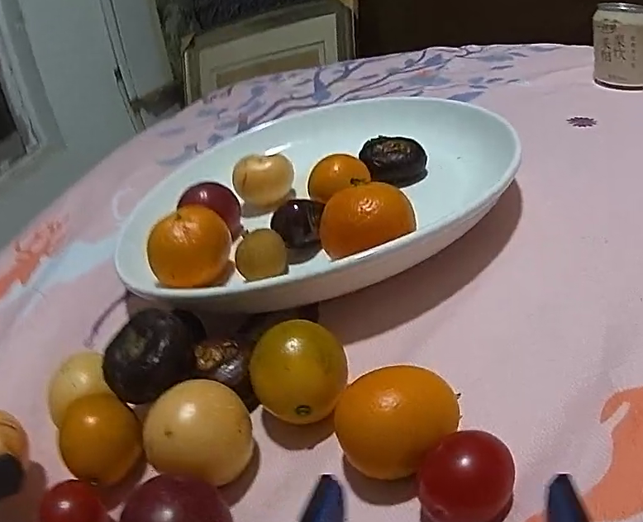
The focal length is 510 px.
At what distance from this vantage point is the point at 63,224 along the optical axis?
0.49 meters

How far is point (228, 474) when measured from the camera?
16.4 centimetres

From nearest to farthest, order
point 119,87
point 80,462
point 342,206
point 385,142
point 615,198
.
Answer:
1. point 80,462
2. point 342,206
3. point 615,198
4. point 385,142
5. point 119,87

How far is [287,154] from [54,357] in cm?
23.4

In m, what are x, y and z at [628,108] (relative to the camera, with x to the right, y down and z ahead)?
(0.264, -0.152, 0.388)

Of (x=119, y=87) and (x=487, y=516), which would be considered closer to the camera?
(x=487, y=516)

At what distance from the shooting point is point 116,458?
179 mm

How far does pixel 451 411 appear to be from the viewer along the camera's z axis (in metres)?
0.15

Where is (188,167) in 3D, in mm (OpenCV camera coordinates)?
(-108, -76, 394)

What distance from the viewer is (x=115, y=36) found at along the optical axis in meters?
1.50

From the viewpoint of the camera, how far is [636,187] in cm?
26.8

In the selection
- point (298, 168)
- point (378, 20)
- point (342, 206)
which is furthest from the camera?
point (378, 20)

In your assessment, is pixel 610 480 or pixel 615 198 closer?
pixel 610 480

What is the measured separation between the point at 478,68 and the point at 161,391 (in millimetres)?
533

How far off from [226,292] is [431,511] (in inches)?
4.90

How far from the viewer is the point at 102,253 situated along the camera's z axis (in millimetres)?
398

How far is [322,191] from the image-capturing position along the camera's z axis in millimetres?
291

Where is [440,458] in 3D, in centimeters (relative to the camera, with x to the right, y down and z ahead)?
(3.2, 5.5, 13.2)

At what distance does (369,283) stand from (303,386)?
0.07m

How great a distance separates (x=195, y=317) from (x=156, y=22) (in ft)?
5.67

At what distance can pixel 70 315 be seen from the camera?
1.070 feet

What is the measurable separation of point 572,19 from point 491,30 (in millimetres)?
224

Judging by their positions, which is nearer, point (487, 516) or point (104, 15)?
point (487, 516)
